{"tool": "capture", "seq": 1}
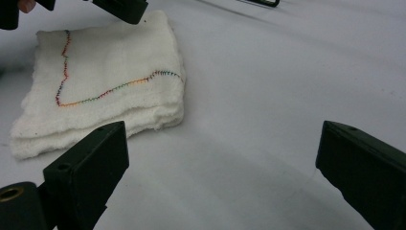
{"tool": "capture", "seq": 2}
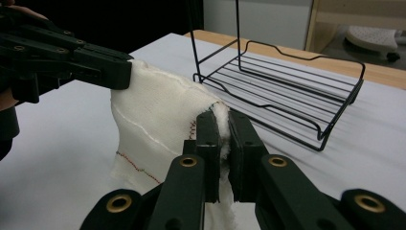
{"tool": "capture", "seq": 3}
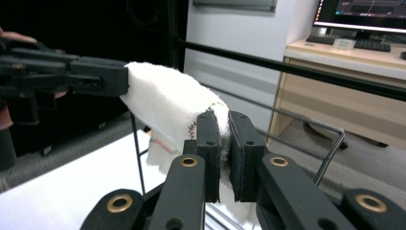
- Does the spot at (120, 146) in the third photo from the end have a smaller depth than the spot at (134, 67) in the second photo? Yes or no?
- yes
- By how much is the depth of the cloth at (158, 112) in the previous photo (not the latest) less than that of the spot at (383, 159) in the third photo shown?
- 1315 mm
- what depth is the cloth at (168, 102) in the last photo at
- 135 mm
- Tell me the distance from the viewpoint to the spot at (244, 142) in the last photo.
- 79 mm
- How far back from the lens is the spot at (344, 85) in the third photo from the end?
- 150 mm
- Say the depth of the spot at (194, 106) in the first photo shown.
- 161 mm
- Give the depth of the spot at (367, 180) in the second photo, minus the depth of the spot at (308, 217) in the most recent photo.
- 165 mm
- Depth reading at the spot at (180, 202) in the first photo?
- 123 mm
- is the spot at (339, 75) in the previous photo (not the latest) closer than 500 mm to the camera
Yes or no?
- yes
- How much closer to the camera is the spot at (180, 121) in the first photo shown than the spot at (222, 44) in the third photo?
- 1346 mm
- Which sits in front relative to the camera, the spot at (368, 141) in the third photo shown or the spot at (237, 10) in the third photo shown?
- the spot at (237, 10) in the third photo shown
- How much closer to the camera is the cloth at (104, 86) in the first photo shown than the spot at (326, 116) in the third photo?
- 1098 mm
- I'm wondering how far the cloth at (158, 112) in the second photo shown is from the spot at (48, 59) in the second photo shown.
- 81 mm
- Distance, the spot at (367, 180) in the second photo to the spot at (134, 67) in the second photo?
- 252 mm
